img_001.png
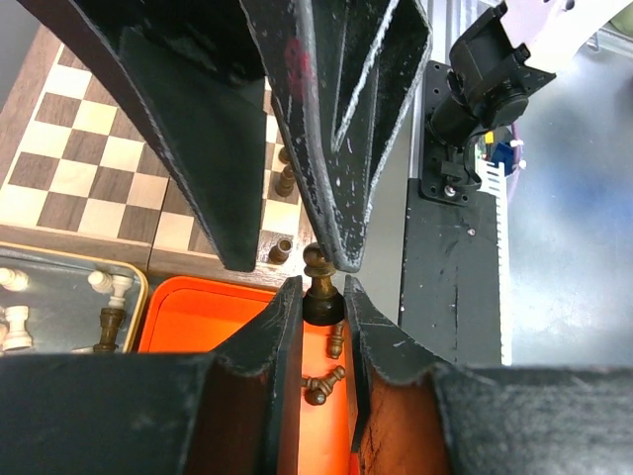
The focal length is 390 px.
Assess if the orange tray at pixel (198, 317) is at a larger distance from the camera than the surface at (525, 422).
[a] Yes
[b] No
a
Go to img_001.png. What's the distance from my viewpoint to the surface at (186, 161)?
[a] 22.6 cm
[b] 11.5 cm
b
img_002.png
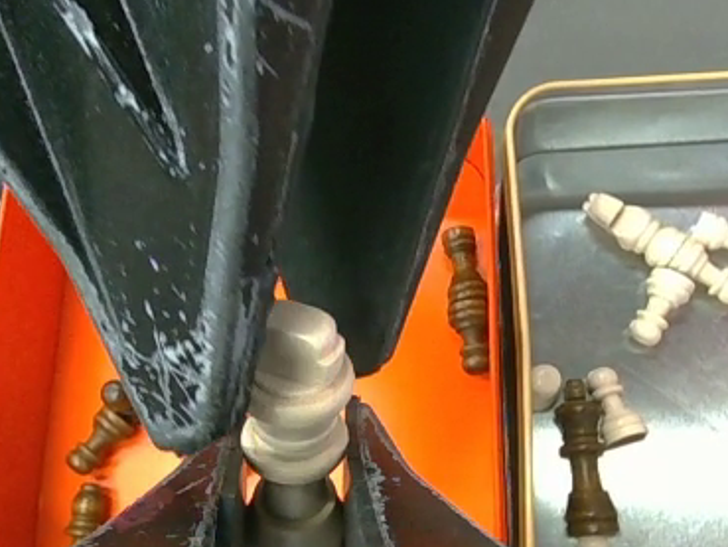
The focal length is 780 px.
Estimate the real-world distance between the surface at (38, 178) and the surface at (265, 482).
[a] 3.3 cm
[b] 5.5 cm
b
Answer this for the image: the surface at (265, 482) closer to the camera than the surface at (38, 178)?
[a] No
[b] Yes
a
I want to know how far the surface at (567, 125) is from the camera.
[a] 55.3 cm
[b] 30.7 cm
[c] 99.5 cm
b
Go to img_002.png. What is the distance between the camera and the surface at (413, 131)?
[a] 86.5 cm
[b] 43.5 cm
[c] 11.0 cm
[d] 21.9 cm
c
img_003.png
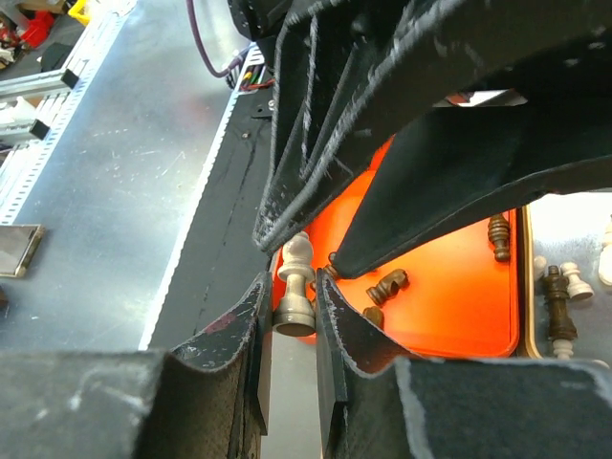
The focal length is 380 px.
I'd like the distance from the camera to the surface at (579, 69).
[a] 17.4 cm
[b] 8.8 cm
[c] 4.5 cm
b
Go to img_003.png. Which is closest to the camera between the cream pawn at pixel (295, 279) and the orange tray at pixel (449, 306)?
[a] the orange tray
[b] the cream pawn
b
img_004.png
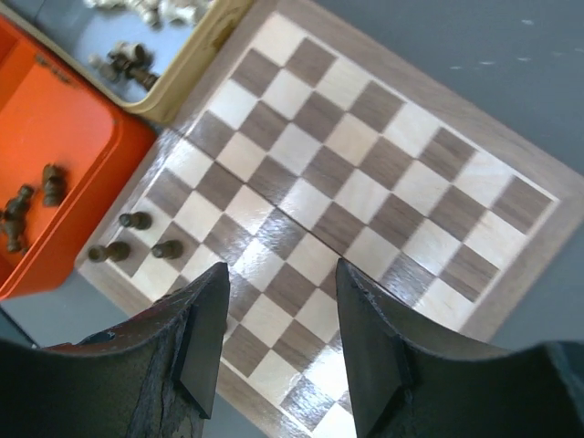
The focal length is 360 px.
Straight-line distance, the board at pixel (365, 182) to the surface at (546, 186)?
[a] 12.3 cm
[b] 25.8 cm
a
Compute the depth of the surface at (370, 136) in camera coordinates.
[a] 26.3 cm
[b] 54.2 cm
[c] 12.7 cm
a
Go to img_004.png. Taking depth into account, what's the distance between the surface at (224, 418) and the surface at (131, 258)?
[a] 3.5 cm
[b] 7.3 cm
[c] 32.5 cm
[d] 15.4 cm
d
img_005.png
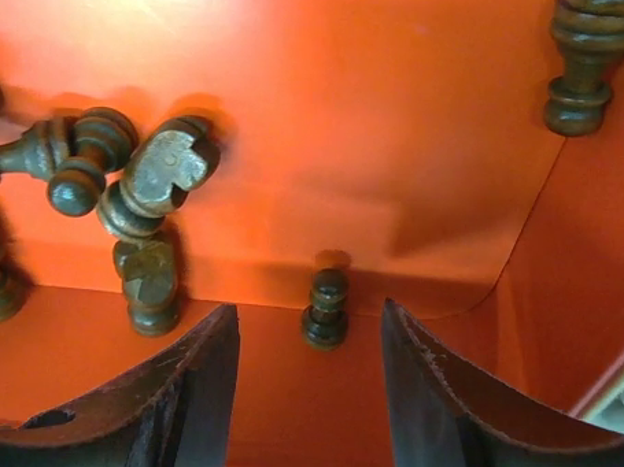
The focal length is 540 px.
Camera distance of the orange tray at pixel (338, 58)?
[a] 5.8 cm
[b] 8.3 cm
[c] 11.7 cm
c
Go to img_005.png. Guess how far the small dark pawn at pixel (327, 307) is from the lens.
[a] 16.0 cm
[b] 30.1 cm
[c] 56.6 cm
a
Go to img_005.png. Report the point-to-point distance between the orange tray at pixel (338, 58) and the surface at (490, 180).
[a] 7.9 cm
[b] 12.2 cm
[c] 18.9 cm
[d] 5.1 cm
d
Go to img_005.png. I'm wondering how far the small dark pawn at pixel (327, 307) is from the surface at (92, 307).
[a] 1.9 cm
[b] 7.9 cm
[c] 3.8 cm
b
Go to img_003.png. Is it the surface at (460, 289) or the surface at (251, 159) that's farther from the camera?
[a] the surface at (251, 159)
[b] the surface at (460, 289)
a
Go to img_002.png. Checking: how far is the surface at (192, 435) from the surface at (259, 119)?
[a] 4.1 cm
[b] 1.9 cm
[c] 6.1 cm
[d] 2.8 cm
a
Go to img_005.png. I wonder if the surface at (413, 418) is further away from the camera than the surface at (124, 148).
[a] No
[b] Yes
a
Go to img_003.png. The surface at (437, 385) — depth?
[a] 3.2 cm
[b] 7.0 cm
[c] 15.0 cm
a
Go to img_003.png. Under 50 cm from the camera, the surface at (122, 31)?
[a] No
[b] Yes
a
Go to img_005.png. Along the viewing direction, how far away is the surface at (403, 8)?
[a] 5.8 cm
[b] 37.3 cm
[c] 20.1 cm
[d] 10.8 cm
d
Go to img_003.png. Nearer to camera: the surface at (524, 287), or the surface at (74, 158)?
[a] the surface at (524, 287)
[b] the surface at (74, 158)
a
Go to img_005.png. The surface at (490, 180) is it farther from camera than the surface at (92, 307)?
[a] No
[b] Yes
a
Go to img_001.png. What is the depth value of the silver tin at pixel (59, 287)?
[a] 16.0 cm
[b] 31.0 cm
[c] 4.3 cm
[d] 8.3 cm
b
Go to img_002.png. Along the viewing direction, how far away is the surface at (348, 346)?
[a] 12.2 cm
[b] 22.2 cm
a
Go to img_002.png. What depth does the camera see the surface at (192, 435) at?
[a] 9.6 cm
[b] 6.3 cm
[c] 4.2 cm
a
